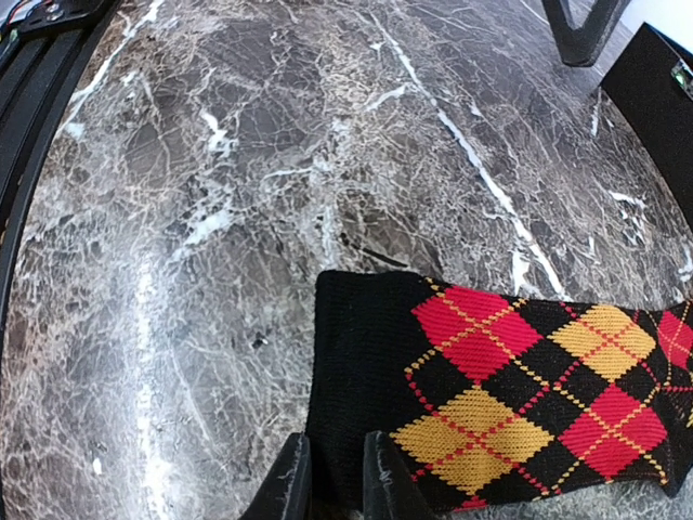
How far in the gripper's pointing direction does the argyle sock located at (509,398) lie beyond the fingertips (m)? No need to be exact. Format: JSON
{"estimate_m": 0.02}

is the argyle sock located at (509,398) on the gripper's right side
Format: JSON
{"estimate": true}

